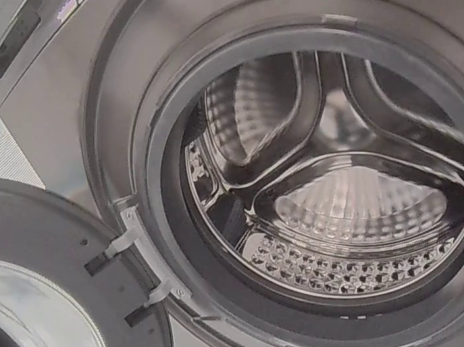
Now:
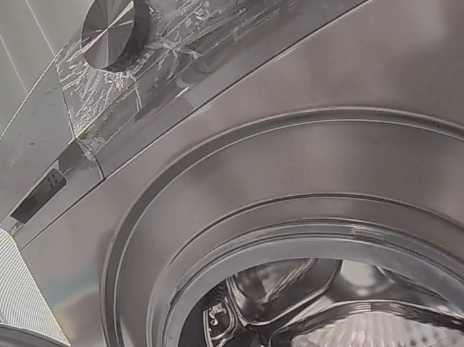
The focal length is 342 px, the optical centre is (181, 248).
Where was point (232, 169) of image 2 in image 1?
out of view
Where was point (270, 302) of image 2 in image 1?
[251, 163]
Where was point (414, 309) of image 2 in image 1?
[393, 163]
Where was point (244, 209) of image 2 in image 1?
[219, 14]
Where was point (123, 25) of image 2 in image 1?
out of view
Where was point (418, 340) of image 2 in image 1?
[398, 198]
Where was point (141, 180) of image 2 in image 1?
out of view
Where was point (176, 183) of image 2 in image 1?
out of view
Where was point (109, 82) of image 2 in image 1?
out of view
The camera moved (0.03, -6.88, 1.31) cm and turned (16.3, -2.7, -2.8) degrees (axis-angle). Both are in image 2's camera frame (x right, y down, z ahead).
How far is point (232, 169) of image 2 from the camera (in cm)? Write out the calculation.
In image 1: out of view, so can't triangulate
Depth ≈ 21.9 cm
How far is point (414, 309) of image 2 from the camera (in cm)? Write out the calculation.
In image 1: (393, 163)
Lens distortion: too large to triangulate
Depth ≈ 44.0 cm
